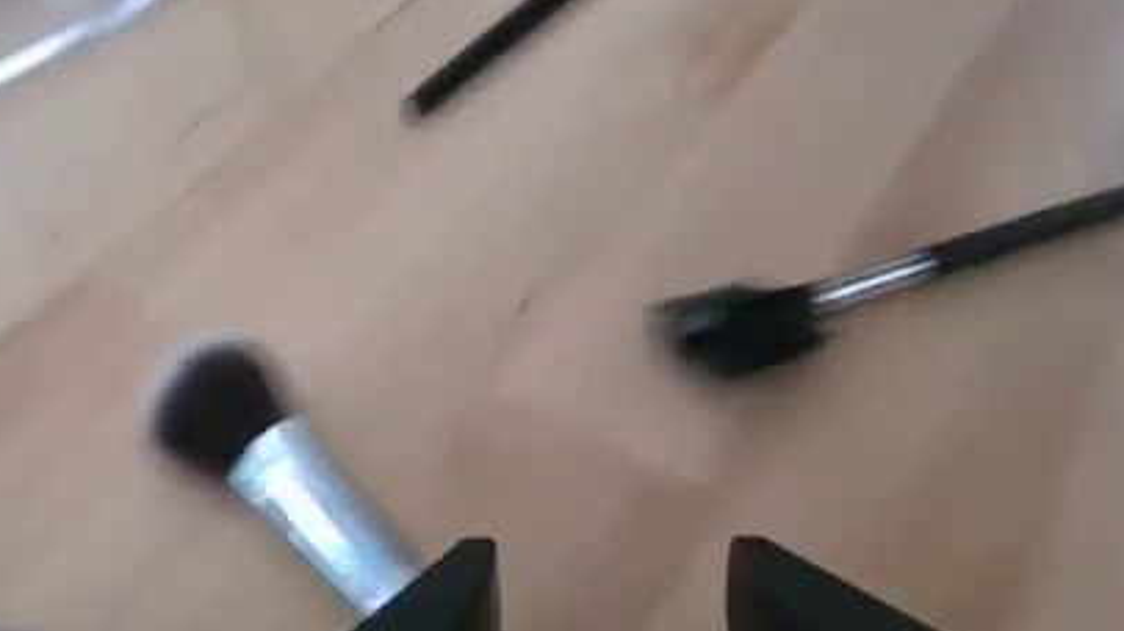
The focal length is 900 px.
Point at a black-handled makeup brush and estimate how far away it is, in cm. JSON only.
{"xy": [737, 327], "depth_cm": 15.5}
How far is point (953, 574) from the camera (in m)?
0.136
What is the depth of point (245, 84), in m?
0.219
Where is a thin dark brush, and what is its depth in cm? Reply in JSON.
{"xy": [220, 405], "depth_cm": 16.3}
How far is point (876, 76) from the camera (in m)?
0.202
